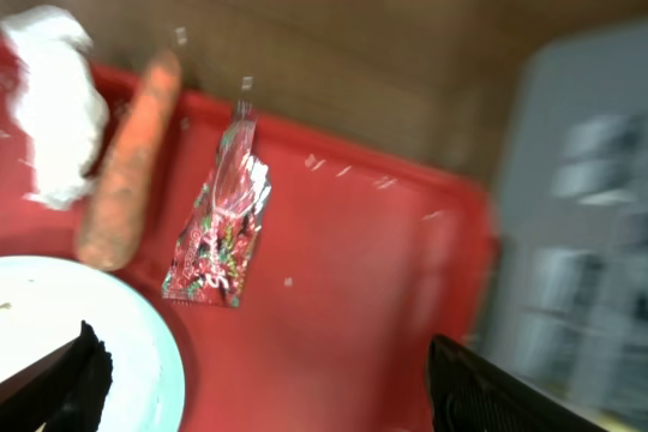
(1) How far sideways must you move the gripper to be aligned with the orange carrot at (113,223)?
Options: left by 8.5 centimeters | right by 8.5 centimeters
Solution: left by 8.5 centimeters
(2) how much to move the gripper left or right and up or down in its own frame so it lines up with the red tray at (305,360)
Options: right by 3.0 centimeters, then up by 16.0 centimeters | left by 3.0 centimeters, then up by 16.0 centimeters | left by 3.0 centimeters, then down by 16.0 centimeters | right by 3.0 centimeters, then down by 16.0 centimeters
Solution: right by 3.0 centimeters, then down by 16.0 centimeters
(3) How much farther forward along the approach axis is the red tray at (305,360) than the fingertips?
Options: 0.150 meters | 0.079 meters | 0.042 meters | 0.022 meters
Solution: 0.150 meters
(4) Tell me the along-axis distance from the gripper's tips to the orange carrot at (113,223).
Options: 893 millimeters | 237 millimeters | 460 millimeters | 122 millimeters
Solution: 122 millimeters
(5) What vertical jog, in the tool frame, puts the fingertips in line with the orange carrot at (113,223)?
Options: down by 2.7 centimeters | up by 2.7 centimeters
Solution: down by 2.7 centimeters
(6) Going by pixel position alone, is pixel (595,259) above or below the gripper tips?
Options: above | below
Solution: above
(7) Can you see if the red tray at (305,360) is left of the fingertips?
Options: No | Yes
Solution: No
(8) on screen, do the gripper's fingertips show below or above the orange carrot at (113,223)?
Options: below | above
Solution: below
